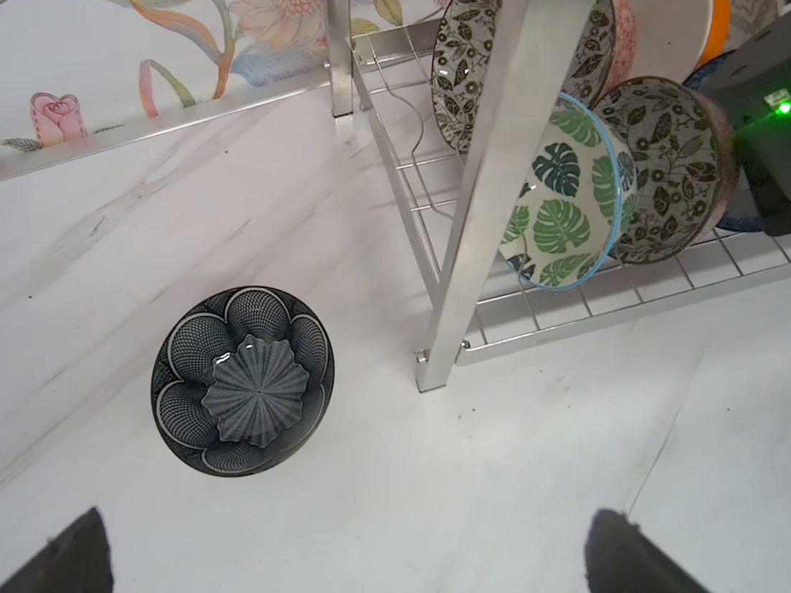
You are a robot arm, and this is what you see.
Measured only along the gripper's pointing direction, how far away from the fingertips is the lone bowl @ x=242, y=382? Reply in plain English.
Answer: Along the tool axis, the lone bowl @ x=242, y=382 sits beyond the tool tip by 20.8 cm.
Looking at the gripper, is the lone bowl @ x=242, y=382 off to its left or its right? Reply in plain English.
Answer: Measured against the claw, the lone bowl @ x=242, y=382 lies left.
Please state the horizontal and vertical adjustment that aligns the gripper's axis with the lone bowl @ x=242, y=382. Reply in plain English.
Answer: The sideways and vertical offset from the gripper's axis to the lone bowl @ x=242, y=382 is 7.5 cm to the left and 13.5 cm down.
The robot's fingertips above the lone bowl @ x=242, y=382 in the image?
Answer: No.
